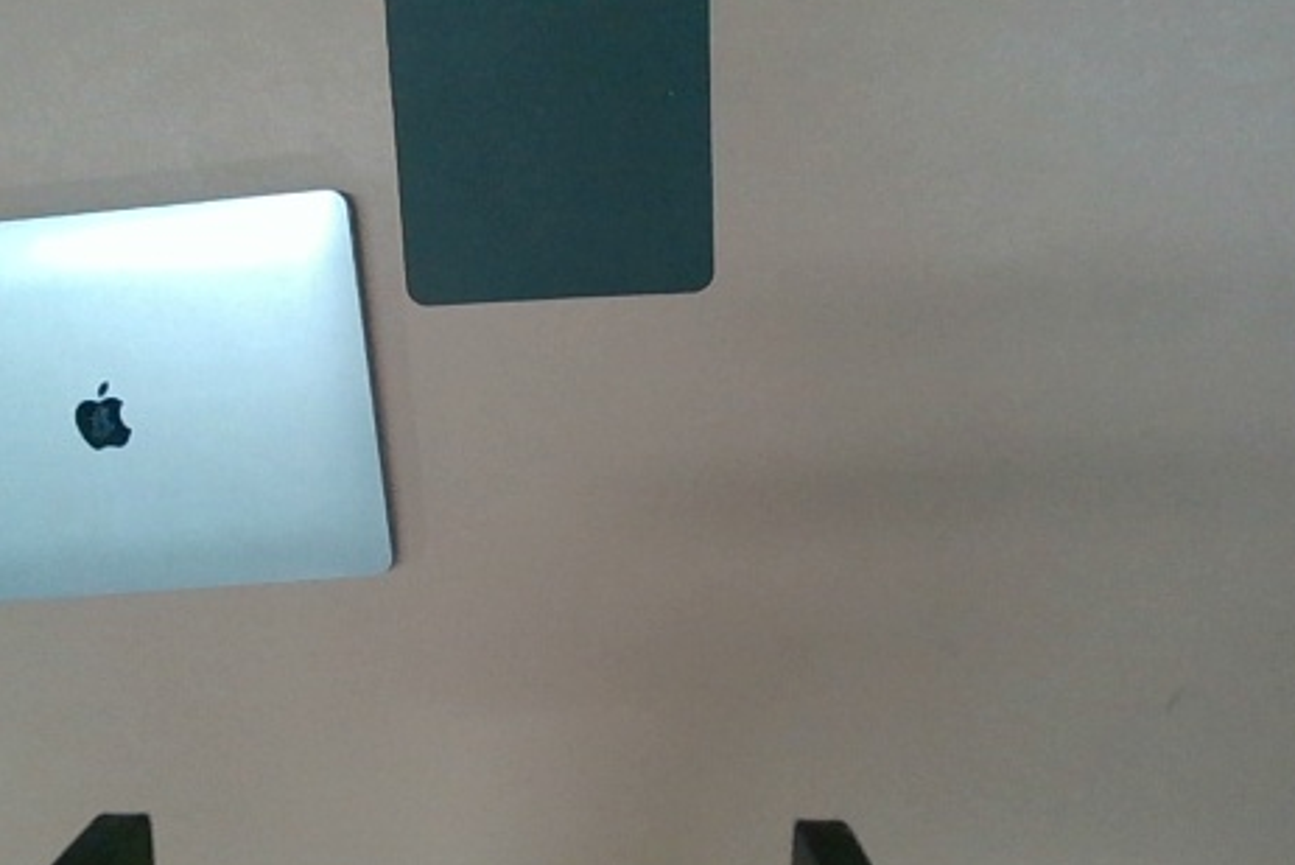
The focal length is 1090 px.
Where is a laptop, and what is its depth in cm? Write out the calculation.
Pixel: (104, 398)
Edges: (75, 217), (112, 590)
Apparent size = sqrt((112 - 75)**2 + (590 - 217)**2) = 375 px
Physical size ~ 21.0 cm
Depth = focal length * physical size / apparent size = 1090 * 21.0 / 375 = 61.0 cm
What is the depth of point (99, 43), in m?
0.559
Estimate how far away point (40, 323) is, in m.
0.587
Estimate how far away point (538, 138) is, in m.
0.563
